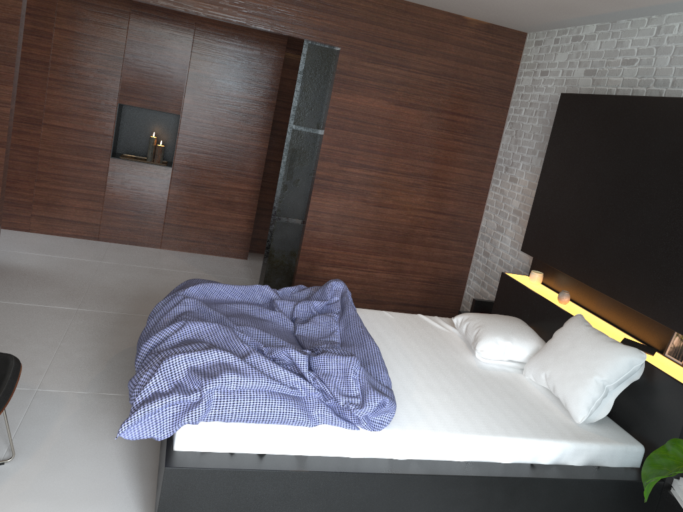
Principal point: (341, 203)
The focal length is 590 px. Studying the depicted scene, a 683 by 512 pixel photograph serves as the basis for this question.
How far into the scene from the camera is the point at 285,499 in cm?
216

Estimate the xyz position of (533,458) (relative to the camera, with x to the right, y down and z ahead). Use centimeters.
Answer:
(83, 109, 253)

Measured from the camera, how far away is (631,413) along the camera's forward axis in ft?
9.30

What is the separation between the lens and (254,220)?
19.1ft

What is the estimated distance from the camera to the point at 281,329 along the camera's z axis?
9.83ft

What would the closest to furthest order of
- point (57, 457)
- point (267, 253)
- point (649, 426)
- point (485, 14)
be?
1. point (57, 457)
2. point (649, 426)
3. point (485, 14)
4. point (267, 253)

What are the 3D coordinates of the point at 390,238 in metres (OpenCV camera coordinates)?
(0.41, 0.29, 4.88)

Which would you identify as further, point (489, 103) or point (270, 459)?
point (489, 103)

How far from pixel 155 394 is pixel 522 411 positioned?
5.51ft

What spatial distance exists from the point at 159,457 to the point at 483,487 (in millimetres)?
1394

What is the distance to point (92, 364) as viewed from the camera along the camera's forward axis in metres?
3.27

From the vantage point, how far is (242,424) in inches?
86.3

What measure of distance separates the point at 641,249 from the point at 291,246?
2623 millimetres

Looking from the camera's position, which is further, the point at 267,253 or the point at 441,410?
the point at 267,253

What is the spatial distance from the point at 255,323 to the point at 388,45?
256cm

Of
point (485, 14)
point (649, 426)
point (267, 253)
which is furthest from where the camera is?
point (267, 253)

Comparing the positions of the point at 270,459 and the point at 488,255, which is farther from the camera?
the point at 488,255

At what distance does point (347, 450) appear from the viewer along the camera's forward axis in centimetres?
229

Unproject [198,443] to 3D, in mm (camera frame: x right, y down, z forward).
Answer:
(-520, 873, 2140)

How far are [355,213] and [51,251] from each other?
2598 mm

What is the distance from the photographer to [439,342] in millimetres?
3453

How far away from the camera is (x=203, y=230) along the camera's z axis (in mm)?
5731

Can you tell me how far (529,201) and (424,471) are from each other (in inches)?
103
